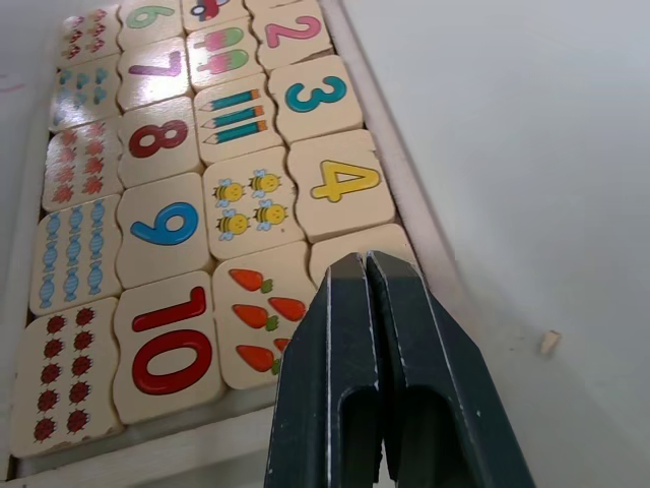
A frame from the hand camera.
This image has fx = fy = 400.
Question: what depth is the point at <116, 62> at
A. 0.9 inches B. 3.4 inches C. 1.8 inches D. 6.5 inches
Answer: D

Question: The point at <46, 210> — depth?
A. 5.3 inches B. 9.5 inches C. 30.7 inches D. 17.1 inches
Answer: A

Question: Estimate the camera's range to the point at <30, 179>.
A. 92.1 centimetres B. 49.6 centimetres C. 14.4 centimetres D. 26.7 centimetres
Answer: C

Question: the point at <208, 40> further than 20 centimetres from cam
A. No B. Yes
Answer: A

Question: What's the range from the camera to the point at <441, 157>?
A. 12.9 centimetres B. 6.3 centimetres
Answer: A

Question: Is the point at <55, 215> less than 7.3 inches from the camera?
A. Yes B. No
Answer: A

